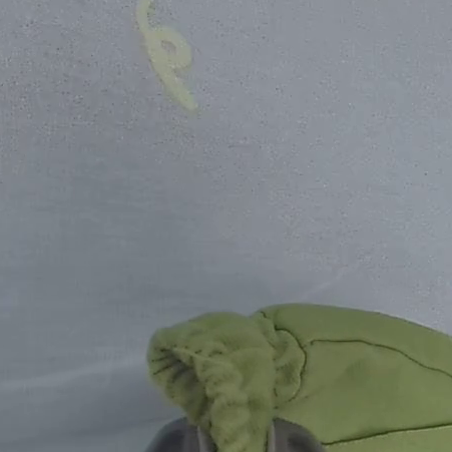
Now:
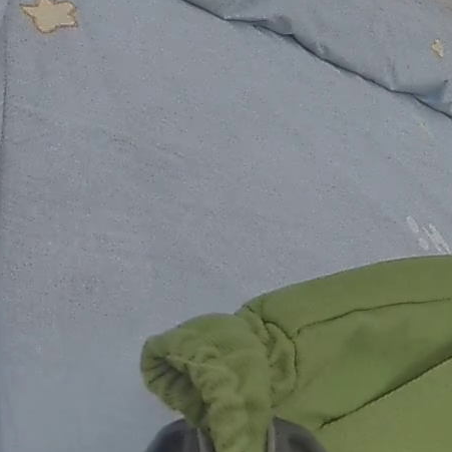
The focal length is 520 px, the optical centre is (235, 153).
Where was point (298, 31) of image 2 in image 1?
out of view
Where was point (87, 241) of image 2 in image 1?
out of view
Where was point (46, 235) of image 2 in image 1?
out of view
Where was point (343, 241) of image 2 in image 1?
out of view
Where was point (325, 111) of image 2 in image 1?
out of view
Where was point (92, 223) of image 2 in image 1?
out of view
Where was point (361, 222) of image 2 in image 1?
out of view
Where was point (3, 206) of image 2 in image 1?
out of view
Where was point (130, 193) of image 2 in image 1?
out of view
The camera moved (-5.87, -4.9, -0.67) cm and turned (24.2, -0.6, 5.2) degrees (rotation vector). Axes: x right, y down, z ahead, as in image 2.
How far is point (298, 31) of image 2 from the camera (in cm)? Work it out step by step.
Same point in image 1: out of view, so can't triangulate
Depth ≈ 49.1 cm
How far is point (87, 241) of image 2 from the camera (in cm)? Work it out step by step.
Same point in image 1: out of view, so can't triangulate
Depth ≈ 19.5 cm
